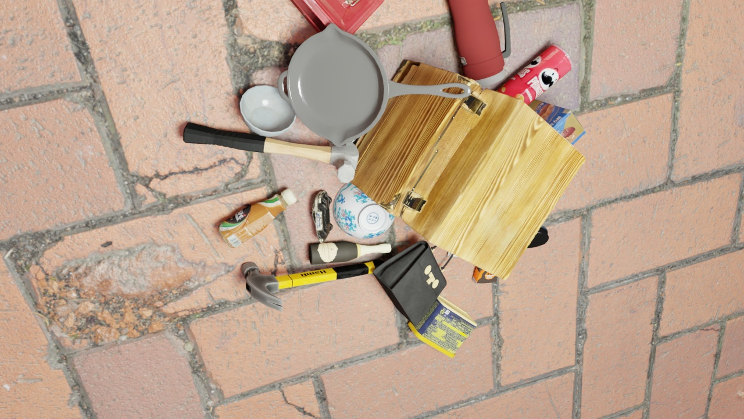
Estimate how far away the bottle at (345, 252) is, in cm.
118.7
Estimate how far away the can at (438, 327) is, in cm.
131.8
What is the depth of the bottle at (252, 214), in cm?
109.2
